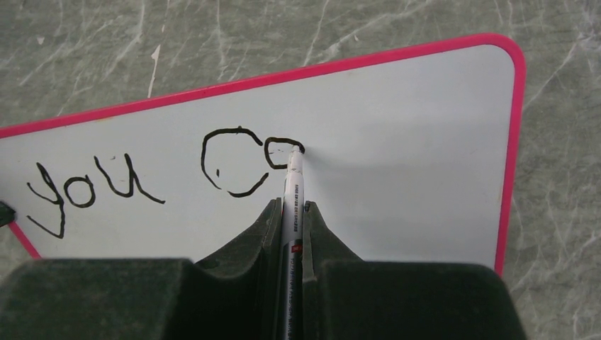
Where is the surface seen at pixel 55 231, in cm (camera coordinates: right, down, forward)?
(-18.3, 4.6, 22.2)

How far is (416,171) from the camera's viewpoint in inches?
8.04

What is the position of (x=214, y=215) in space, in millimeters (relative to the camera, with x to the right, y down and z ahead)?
(-66, 34, 221)

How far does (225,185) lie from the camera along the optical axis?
0.212 m

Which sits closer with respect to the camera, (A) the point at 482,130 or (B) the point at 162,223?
(A) the point at 482,130

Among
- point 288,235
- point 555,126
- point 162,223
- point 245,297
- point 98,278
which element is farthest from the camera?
point 555,126

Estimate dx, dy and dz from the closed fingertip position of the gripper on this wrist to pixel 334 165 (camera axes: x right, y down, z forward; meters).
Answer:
(0.024, -0.021, 0.055)

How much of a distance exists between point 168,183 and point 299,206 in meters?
0.120

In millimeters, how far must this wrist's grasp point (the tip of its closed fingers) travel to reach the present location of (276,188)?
64

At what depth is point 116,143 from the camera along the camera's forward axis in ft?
0.655

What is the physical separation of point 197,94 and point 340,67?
0.088 m

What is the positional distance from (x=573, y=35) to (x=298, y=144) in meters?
0.373

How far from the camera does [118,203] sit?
0.216 metres

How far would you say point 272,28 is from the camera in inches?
15.43

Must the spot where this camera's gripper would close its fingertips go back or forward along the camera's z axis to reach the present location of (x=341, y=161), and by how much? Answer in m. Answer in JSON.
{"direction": "forward", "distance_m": 0.054}

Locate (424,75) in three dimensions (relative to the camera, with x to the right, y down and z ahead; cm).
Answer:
(6.9, -5.5, 18.0)

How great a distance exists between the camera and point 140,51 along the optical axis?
0.407 m

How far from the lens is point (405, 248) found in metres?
0.231

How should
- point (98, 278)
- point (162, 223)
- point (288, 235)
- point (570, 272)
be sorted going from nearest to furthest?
point (98, 278), point (288, 235), point (162, 223), point (570, 272)

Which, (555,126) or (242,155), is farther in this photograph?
(555,126)

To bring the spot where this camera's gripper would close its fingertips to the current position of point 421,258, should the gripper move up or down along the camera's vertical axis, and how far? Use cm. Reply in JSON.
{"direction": "down", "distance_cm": 5.0}

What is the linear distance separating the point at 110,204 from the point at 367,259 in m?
0.192

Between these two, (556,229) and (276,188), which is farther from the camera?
(556,229)

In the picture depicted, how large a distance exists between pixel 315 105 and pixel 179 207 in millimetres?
120

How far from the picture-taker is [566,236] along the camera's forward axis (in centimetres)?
31.3

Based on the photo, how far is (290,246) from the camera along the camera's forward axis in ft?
0.368

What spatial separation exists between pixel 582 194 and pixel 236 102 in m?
0.364
